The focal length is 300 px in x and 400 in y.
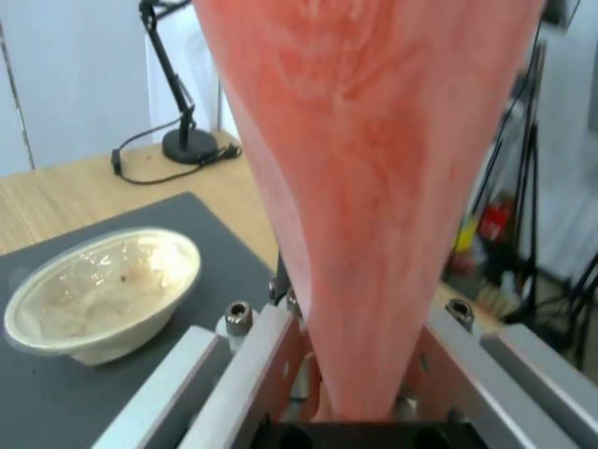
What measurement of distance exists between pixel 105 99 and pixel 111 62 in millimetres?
101

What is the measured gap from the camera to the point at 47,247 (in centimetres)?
45.7

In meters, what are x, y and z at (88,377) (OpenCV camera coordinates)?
(-0.245, 0.136, 0.346)

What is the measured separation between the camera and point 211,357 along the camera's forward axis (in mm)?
79

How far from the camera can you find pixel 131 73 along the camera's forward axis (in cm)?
111.4

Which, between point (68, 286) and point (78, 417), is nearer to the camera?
point (78, 417)

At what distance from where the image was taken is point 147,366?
1.198ft

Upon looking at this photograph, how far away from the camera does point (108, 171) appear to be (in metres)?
0.603

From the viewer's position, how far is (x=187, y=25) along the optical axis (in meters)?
0.925

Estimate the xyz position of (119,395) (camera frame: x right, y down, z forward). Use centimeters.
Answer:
(-20.4, 14.8, 33.9)

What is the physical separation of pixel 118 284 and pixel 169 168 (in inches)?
11.24

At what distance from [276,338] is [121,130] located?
4.261 ft

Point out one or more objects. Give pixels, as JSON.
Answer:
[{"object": "red cup", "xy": [374, 186]}]

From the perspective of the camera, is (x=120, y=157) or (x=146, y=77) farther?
(x=146, y=77)

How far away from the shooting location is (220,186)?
2.096 feet

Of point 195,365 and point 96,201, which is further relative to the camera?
point 96,201

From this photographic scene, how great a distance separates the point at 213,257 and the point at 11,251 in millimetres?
290

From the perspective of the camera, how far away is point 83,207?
1.714ft
